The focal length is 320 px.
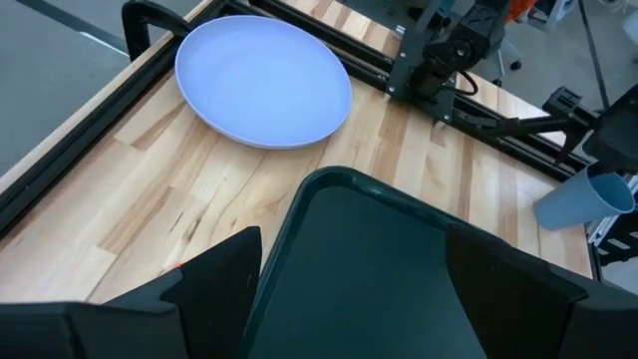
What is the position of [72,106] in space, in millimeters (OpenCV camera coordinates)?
(-1002, -308, 1280)

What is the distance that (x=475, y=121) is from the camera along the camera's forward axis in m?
0.57

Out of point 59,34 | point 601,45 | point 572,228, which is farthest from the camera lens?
point 601,45

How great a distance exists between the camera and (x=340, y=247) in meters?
0.40

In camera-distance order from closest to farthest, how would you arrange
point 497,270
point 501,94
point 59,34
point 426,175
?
point 497,270, point 426,175, point 501,94, point 59,34

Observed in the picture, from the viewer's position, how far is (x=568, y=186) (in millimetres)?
485

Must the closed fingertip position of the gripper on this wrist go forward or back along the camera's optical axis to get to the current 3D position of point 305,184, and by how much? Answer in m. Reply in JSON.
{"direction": "forward", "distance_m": 0.296}

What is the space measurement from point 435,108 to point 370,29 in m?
0.23

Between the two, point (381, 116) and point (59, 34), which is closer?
point (381, 116)

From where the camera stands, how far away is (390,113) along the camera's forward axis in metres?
0.55

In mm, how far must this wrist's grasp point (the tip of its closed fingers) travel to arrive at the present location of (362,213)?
328

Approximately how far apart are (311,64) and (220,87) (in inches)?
6.04

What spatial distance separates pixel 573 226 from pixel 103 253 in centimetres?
69.7

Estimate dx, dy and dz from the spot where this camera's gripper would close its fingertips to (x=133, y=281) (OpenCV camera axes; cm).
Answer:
(-19.7, 7.8, 20.7)

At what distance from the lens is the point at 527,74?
7.828 feet

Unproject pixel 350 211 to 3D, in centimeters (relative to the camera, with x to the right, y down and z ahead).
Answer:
(3.8, 3.8, 43.0)

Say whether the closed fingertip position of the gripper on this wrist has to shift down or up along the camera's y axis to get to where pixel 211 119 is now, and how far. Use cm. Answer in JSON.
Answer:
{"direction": "up", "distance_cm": 10.1}

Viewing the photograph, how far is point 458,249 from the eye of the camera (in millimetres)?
96

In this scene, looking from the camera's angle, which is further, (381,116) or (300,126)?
(381,116)

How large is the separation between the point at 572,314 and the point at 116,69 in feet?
5.75

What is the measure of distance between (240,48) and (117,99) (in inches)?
7.65

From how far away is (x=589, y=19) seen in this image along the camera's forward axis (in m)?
3.33

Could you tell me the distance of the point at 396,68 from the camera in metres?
0.57

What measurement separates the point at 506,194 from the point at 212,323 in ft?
1.90

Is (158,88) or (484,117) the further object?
(484,117)

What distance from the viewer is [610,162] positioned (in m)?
0.38

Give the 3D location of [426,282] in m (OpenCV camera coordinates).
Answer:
(0.134, 0.128, 0.414)
